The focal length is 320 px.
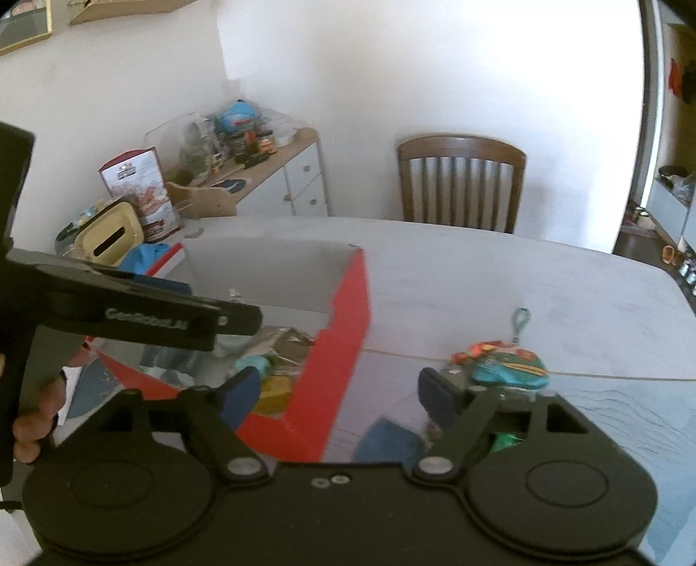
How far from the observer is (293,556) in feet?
0.116

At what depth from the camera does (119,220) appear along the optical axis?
1.880 feet

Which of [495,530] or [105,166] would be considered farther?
[105,166]

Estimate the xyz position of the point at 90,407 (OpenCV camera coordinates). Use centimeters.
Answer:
(-35.8, 15.7, 33.7)

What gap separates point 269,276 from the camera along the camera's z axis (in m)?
0.416

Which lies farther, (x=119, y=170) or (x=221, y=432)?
(x=119, y=170)

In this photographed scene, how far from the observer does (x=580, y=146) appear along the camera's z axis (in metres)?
0.842

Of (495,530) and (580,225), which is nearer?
(495,530)

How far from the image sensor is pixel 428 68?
862mm

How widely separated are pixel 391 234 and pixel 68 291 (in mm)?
523

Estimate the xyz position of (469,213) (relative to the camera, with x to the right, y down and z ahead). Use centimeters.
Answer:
(47.2, -31.2, 111.2)

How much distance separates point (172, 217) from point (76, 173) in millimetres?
316

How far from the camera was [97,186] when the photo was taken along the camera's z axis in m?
0.642

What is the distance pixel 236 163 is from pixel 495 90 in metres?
0.916

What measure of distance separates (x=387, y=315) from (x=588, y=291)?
31.7 centimetres

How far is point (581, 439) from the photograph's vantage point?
5.5cm

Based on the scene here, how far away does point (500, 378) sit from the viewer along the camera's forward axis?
11.03 inches
